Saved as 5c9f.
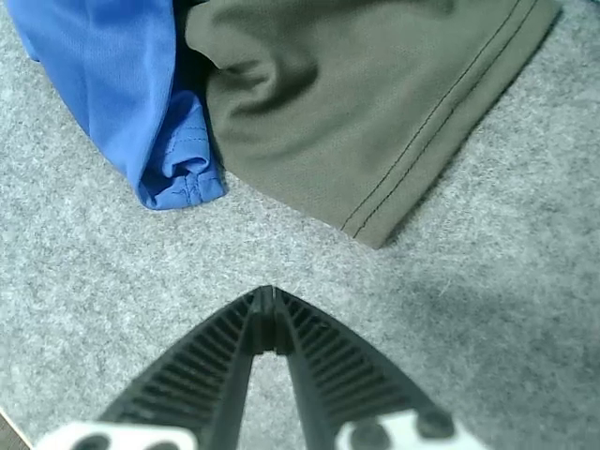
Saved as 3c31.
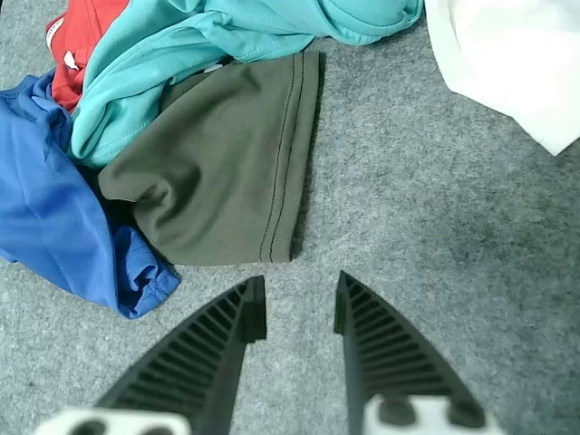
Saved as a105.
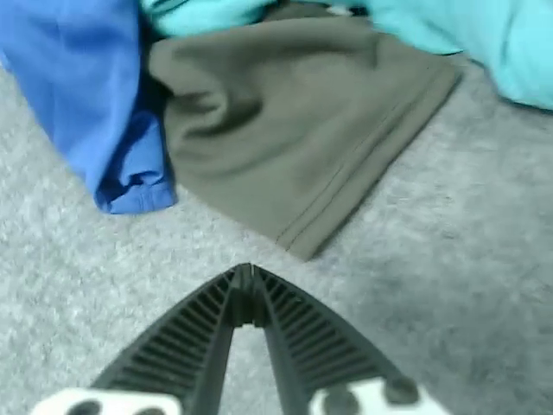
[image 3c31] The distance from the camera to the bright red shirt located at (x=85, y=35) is 0.338 m.
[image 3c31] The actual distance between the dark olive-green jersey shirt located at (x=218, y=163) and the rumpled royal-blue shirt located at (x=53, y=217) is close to 0.117 m.
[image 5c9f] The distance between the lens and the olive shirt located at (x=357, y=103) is 0.204 m.
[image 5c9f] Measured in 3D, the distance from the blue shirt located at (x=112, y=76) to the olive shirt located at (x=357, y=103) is 0.122 m.
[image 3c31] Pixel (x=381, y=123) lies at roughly 0.255 m from the camera.
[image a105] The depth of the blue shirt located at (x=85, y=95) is 0.223 m.
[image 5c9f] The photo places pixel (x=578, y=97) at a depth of 0.189 m.
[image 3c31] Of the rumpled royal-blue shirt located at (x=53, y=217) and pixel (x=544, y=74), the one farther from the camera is the rumpled royal-blue shirt located at (x=53, y=217).
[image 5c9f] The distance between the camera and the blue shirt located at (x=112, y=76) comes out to 0.212 m.
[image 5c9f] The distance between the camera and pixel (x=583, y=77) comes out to 0.190 m.
